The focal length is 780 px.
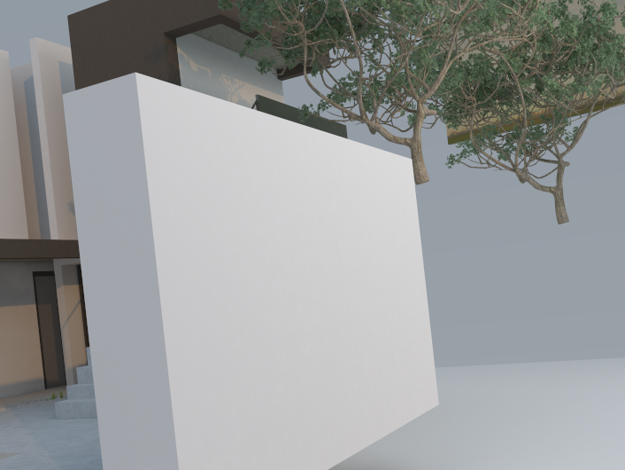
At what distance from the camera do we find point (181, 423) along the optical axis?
378 centimetres

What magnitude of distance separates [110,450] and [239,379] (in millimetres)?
815

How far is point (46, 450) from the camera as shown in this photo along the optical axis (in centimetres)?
637

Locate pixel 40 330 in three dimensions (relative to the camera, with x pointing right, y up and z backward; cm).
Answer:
(-467, -162, -1305)

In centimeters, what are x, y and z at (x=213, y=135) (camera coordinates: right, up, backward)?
(-56, 56, -444)

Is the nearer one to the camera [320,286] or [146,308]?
[146,308]

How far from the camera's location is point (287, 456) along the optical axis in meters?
4.70

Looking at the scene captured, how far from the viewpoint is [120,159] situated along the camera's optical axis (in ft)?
12.8

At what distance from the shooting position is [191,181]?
164 inches

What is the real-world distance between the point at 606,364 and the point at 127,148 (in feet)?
40.1

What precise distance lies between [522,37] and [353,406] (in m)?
10.2

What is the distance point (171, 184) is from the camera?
4.00 metres

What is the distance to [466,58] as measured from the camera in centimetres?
2196

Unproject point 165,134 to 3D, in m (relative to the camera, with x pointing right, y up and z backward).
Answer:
(-0.76, 0.51, -4.01)

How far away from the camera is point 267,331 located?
4.69 metres

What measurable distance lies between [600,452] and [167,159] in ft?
18.4

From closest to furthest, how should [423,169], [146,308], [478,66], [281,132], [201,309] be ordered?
[146,308], [201,309], [281,132], [423,169], [478,66]

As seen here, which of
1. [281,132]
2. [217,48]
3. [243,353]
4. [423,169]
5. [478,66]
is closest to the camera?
[243,353]

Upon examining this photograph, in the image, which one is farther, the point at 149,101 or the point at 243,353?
the point at 243,353

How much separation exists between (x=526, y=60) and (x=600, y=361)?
6.15m

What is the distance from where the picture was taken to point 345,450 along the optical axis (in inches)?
215

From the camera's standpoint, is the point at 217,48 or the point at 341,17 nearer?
the point at 341,17

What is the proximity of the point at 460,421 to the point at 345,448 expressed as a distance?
4.86 meters
